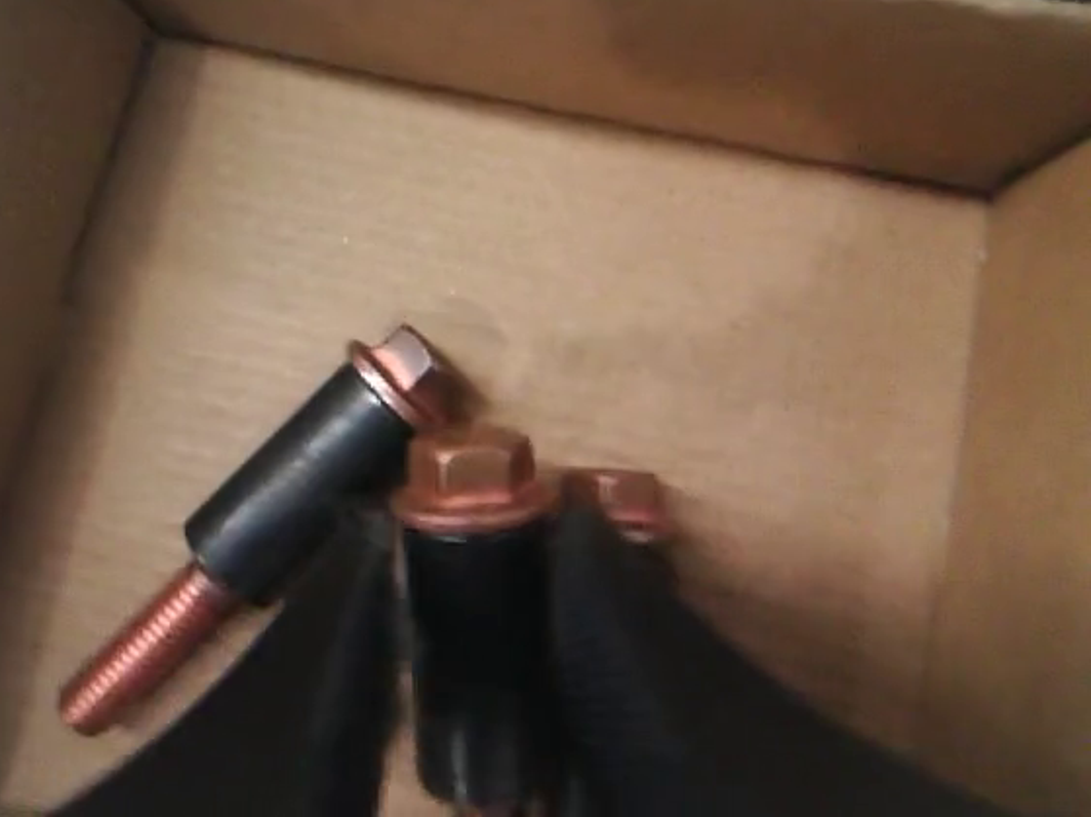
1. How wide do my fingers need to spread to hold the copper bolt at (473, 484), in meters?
0.015
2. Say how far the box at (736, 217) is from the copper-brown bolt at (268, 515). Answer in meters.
0.083
